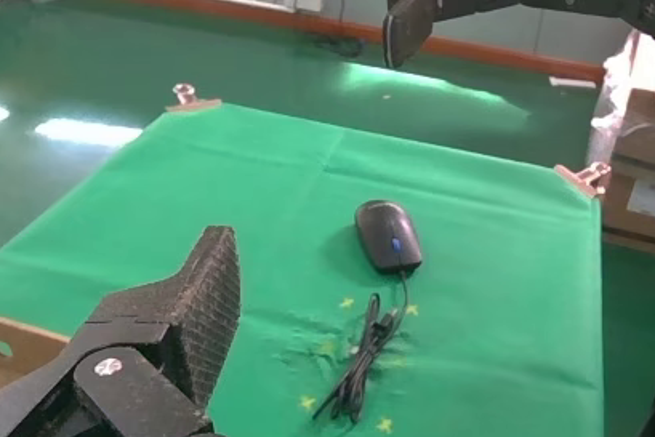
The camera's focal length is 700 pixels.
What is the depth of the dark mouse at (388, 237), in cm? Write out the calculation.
Physical span ≈ 6.0 cm
Edge pixels: (362, 248), (414, 228)
Span in pixels = √((414 − 362)² + (248 − 228)²) = 56 px
Depth = focal length × physical span / span in pixels = 700 × 6.0 / 56 = 75.0 cm
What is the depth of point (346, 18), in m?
3.286
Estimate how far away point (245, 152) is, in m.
0.897
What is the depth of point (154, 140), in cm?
90.5
